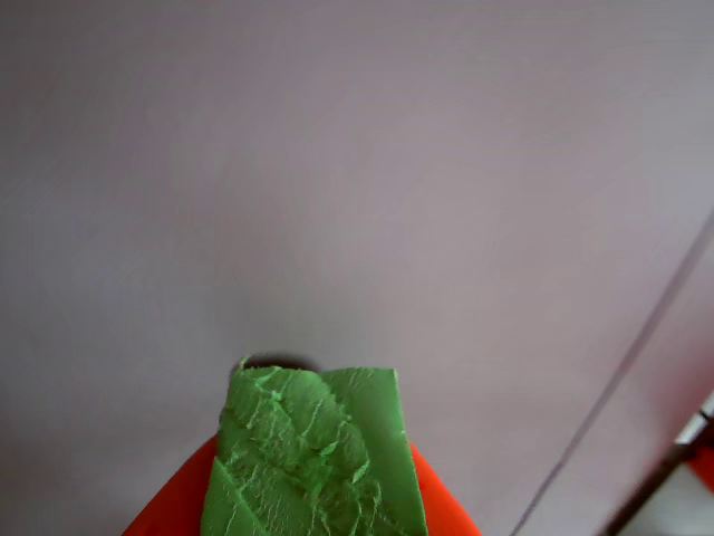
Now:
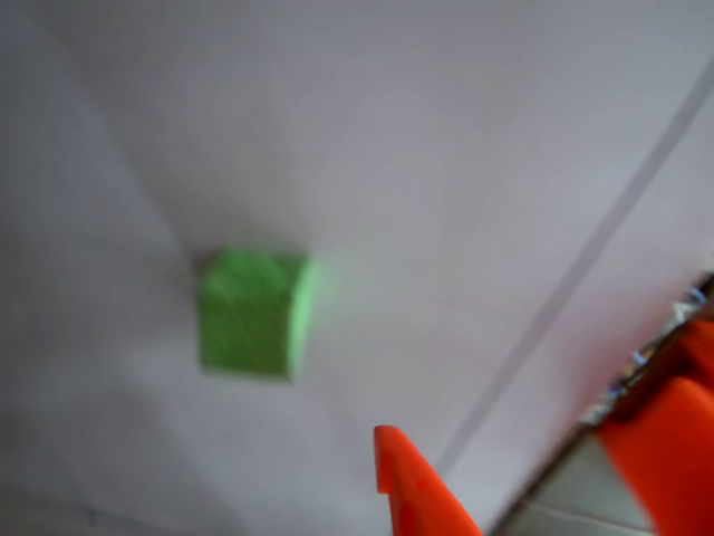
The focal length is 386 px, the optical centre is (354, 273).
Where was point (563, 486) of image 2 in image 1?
[652, 516]
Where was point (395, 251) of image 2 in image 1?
[451, 296]
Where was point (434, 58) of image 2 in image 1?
[497, 20]
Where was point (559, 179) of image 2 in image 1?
[669, 172]
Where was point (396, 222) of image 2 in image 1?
[451, 259]
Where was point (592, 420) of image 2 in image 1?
[686, 443]
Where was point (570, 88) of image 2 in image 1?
[683, 48]
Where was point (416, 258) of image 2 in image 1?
[480, 300]
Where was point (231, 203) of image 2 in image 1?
[215, 267]
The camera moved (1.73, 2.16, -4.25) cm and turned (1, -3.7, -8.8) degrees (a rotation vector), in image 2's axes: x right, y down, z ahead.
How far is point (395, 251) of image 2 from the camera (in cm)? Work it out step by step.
Match in image 1: (451, 296)
Lens distortion: small
With the camera's turn undone = (451, 296) rotated by (-1, 3.7, 8.8) degrees = (473, 320)
Shift in x = 473 - 395 = 78 px
Pixels from centre = 473 - 354 = 119 px
Depth = (focal length * move right - pixels from centre * move ahead) / shift = (386 * 1.73 - 119 * (-4.25)) / 78 = (667.78 - (-505.75)) / 78 = 1173.53 / 78 = 15.0 cm
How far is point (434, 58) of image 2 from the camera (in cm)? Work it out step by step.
Match in image 1: (497, 20)
Lens distortion: small
With the camera's turn undone = (497, 20) rotated by (-1, 3.7, 8.8) degrees = (562, 49)
Shift in x = 562 - 434 = 128 px
Pixels from centre = 562 - 354 = 208 px
Depth = (focal length * move right - pixels from centre * move ahead) / shift = (386 * 1.73 - 208 * (-4.25)) / 128 = (667.78 - (-884)) / 128 = 1551.78 / 128 = 12.1 cm
